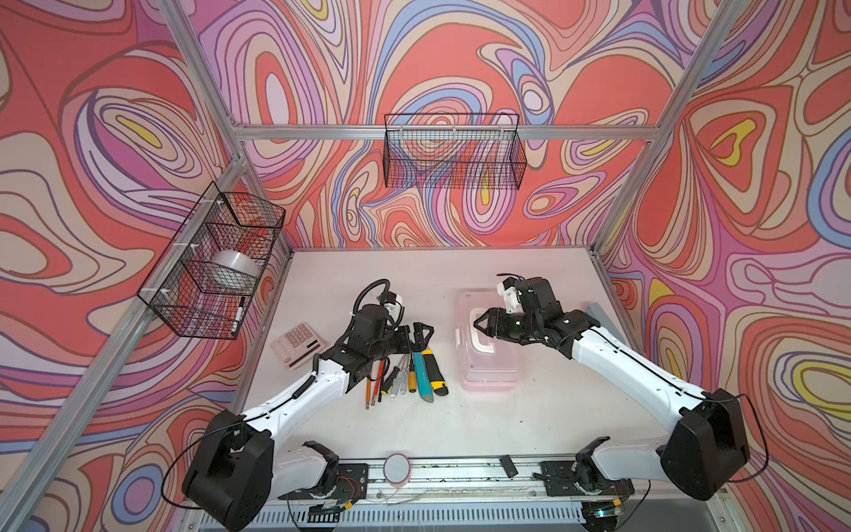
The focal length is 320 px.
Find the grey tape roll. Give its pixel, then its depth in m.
(232, 260), 0.755 m
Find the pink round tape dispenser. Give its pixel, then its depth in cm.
(397, 470), 71.5 cm
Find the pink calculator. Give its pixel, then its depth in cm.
(298, 344), 95.2 cm
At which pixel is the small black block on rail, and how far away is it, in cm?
(510, 470), 76.1 cm
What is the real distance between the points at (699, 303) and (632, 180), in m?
0.450
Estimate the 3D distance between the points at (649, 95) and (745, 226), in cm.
42.7
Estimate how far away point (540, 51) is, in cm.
80.7
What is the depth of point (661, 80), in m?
0.841
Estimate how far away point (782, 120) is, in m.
0.615
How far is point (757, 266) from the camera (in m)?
0.656
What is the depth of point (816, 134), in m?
0.562
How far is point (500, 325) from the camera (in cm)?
72.3
